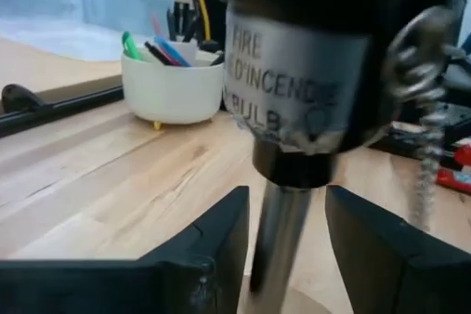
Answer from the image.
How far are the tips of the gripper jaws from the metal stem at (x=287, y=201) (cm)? 1.8 cm
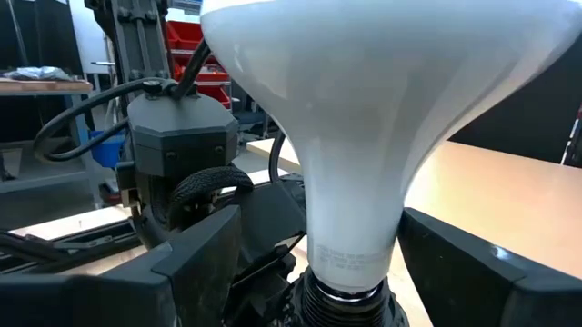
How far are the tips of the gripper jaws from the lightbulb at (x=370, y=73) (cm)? 6.2 cm
